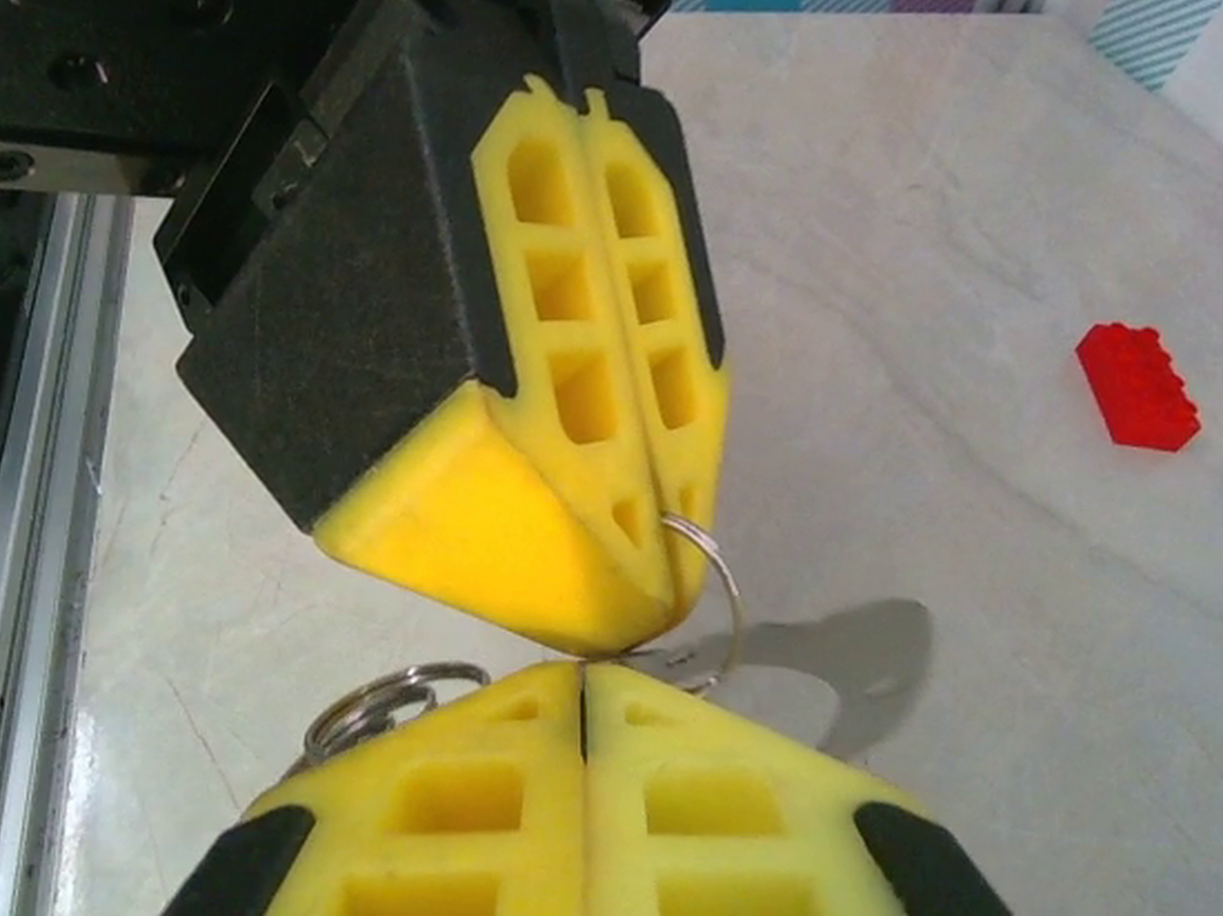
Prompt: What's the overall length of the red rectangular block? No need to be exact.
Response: roughly 3 inches

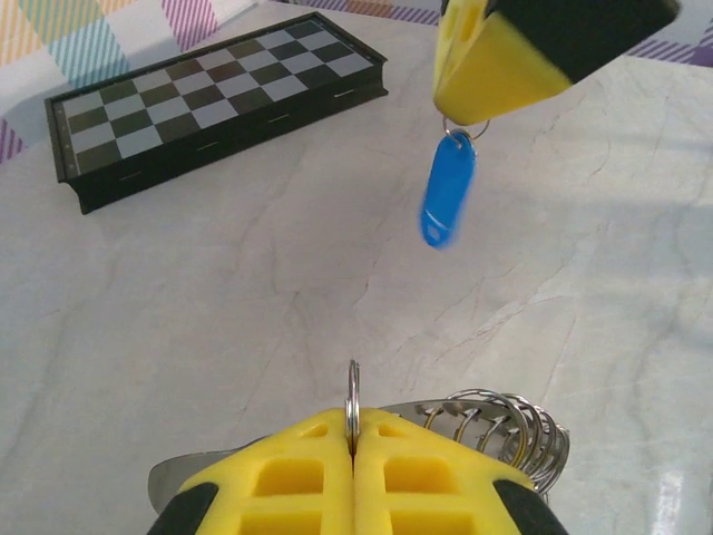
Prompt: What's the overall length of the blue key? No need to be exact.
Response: roughly 2 inches

